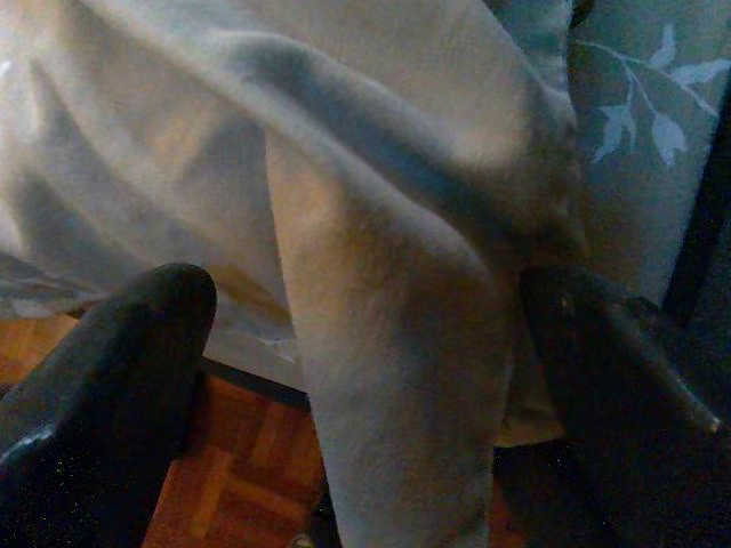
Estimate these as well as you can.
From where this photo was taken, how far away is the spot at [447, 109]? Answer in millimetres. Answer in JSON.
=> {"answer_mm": 87}
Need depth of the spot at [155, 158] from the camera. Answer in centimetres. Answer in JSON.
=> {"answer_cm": 9.9}
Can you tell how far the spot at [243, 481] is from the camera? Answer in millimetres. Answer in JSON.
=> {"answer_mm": 741}
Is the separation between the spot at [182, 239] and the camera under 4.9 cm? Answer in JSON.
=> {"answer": false}
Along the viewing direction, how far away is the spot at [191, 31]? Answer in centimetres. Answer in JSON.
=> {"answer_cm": 8.0}
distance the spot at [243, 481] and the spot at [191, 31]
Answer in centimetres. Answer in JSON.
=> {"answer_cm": 78.3}
